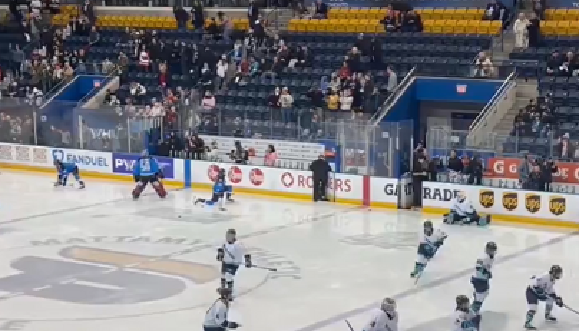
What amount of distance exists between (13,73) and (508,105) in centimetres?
1624

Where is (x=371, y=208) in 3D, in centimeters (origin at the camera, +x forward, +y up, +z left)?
(2597, -91, -175)

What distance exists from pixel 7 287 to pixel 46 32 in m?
21.1

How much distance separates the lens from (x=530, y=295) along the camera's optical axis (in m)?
15.5

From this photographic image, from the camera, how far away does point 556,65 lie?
28.8 m

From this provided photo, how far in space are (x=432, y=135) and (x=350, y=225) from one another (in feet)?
12.2

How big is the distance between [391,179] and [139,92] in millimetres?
9926

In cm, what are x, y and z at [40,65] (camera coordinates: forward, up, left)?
(3641, 297, 737)

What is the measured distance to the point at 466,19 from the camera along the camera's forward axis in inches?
1290

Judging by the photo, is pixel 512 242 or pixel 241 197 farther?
pixel 241 197

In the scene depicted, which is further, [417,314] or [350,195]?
[350,195]

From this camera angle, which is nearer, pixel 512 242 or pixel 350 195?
pixel 512 242

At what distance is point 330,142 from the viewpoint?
90.4 ft

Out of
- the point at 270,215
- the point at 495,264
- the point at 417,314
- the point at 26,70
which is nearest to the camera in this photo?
the point at 417,314

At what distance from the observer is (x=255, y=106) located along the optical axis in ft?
103

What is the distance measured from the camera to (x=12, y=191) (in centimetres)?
2823

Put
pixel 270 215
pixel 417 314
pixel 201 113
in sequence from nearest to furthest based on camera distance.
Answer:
pixel 417 314 < pixel 270 215 < pixel 201 113

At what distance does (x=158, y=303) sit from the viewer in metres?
17.1

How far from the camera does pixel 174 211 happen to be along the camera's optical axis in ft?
83.5

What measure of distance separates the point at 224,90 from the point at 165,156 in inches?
152

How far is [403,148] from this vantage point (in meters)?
26.6

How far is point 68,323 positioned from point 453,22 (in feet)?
62.7

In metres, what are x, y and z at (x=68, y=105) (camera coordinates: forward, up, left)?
(31.33, 1.54, 5.65)
